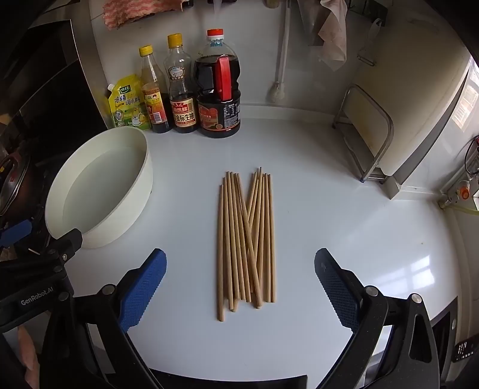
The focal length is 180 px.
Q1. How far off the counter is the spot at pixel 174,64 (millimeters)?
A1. 188 millimeters

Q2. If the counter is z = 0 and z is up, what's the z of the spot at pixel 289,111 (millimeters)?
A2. 31 millimeters

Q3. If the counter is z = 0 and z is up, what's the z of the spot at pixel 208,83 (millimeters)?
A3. 140 millimeters

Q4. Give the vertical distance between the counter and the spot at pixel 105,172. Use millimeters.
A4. 24 millimeters

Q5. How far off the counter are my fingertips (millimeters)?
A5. 150 millimeters

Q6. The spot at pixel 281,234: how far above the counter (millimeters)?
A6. 0 millimeters

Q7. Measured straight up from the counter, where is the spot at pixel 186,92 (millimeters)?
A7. 113 millimeters

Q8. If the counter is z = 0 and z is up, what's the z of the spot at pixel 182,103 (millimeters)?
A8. 90 millimeters

